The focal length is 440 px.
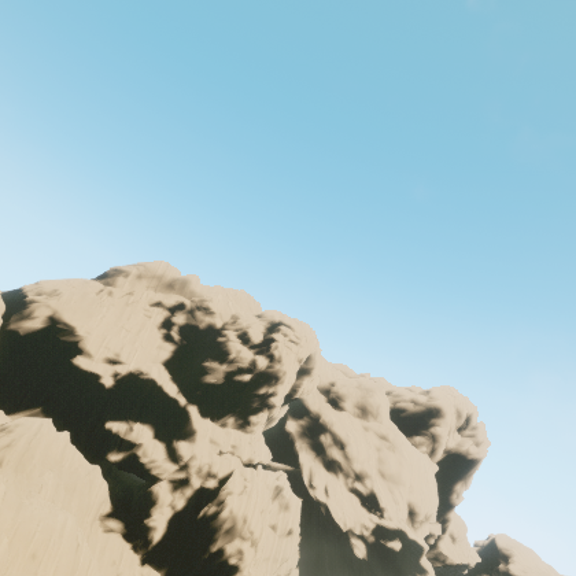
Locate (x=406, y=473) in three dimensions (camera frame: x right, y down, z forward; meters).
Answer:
(19.14, 29.84, 71.03)

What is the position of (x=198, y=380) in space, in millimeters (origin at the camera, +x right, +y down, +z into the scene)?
(-11059, 11585, 55644)

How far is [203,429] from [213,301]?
20.1 metres

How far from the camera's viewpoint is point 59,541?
3050 cm

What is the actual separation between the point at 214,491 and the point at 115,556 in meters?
10.6

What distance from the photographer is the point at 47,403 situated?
167ft

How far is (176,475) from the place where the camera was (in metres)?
48.2

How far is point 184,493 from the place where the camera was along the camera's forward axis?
47.7 m

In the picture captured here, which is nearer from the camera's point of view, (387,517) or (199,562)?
(199,562)

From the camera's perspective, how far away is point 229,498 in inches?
1889

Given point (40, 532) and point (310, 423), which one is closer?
point (40, 532)

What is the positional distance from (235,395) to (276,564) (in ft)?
66.8

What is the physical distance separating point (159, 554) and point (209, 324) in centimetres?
2814

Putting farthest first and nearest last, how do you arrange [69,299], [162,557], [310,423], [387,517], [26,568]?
[310,423]
[387,517]
[69,299]
[162,557]
[26,568]

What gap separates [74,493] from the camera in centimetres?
4110

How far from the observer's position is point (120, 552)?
42722 mm

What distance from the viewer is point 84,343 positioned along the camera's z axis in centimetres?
5297

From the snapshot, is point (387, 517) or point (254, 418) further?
point (387, 517)

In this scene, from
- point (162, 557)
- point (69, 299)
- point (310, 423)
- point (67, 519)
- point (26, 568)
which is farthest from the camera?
point (310, 423)

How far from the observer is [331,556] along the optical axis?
198ft

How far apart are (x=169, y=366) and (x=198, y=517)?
18539 mm

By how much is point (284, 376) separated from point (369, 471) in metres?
23.8

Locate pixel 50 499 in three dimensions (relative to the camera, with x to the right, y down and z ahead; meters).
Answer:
(-18.50, 16.57, 35.76)
